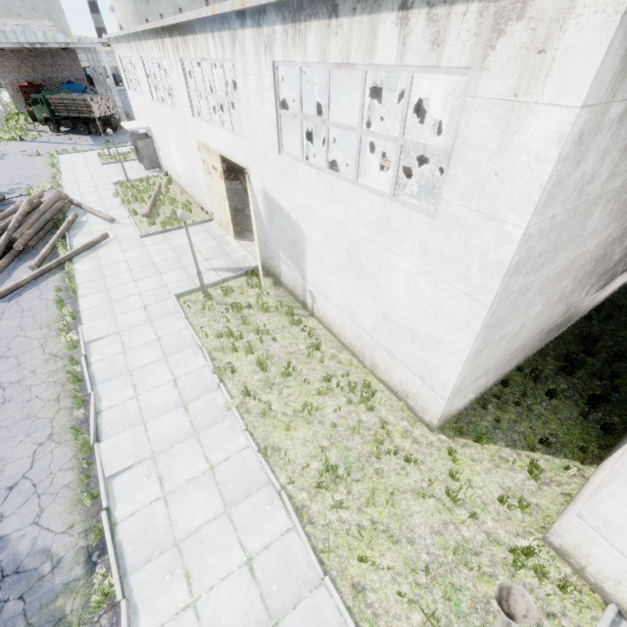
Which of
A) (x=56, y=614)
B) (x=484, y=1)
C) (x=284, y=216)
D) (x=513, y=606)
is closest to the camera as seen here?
(x=513, y=606)

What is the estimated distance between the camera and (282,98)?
32.1 metres

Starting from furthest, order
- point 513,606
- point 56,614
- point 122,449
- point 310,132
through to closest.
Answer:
point 310,132 > point 122,449 > point 56,614 > point 513,606

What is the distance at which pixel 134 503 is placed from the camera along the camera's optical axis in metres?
6.51

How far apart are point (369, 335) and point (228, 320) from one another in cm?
497

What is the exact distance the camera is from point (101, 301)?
464 inches

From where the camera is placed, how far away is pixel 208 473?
6910 mm

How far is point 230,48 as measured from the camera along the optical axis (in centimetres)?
911

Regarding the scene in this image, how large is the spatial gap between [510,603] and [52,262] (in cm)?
1744

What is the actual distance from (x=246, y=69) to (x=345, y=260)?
242 inches

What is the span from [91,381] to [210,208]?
11.3m

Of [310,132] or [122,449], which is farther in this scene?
[310,132]

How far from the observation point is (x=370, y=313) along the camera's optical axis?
8.03 meters

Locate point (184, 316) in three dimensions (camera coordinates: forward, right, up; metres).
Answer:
(10.85, -4.46, -0.12)

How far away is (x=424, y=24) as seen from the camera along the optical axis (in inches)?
173

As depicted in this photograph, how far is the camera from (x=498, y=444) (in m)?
7.44

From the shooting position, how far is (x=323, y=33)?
5992 millimetres

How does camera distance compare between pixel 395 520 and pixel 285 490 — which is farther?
pixel 285 490

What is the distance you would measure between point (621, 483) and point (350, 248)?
20.5ft

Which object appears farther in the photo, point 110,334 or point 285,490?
point 110,334

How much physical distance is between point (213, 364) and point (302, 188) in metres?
5.70

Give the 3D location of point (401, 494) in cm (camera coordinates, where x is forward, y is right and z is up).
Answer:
(661, 185, -381)

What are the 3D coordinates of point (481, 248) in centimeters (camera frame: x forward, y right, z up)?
(489, 262, 102)
